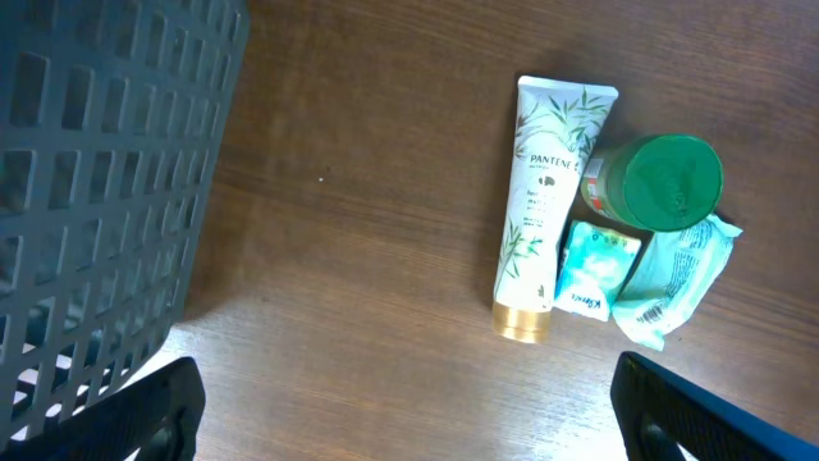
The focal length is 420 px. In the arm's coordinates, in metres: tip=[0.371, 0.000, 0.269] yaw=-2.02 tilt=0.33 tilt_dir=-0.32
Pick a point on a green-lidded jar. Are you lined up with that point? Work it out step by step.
Green-lidded jar: pixel (653, 179)
Where the gripper would land: (424, 227)
Gap right in the picture ≈ 0.153 m
Gap up in the picture ≈ 0.045 m
Picture right, in the arm's axes = (cos(yaw), sin(yaw)) = (cos(-2.02), sin(-2.02)) = (-0.434, -0.901)
Picture up, in the arm's axes = (-sin(yaw), cos(yaw)) = (0.901, -0.434)
Move = gap right * picture right + gap up * picture up = 0.153 * (-0.434, -0.901) + 0.045 * (0.901, -0.434) = (-0.026, -0.157) m
Target = tip + move = (0.371, 0.000) + (-0.026, -0.157) = (0.345, -0.157) m
Length of the move = sqrt((-0.026)^2 + (-0.157)^2) = 0.159 m
Lined up (within 0.02 m)? 0.159 >= 0.02, so no
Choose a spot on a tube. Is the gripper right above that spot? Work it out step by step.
Tube: pixel (564, 108)
Where the gripper would land: (424, 227)
Gap right in the picture ≈ 0.111 m
Gap up in the picture ≈ 0.100 m
Picture right, in the arm's axes = (cos(yaw), sin(yaw)) = (cos(-2.02), sin(-2.02)) = (-0.434, -0.901)
Picture up, in the arm's axes = (-sin(yaw), cos(yaw)) = (0.901, -0.434)
Move = gap right * picture right + gap up * picture up = 0.111 * (-0.434, -0.901) + 0.100 * (0.901, -0.434) = (0.042, -0.143) m
Target = tip + move = (0.371, 0.000) + (0.042, -0.143) = (0.413, -0.143) m
Length of the move = sqrt(0.042^2 + (-0.143)^2) = 0.149 m
Lined up (within 0.02 m)? 0.149 >= 0.02, so no
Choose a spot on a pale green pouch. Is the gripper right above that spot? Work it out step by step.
Pale green pouch: pixel (602, 250)
Where the gripper would land: (424, 227)
Gap right in the picture ≈ 0.145 m
Gap up in the picture ≈ -0.012 m
Picture right, in the arm's axes = (cos(yaw), sin(yaw)) = (cos(-2.02), sin(-2.02)) = (-0.434, -0.901)
Picture up, in the arm's axes = (-sin(yaw), cos(yaw)) = (0.901, -0.434)
Move = gap right * picture right + gap up * picture up = 0.145 * (-0.434, -0.901) + (-0.012) * (0.901, -0.434) = (-0.074, -0.125) m
Target = tip + move = (0.371, 0.000) + (-0.074, -0.125) = (0.297, -0.125) m
Length of the move = sqrt((-0.074)^2 + (-0.125)^2) = 0.145 m
Lined up (within 0.02 m)? 0.145 >= 0.02, so no
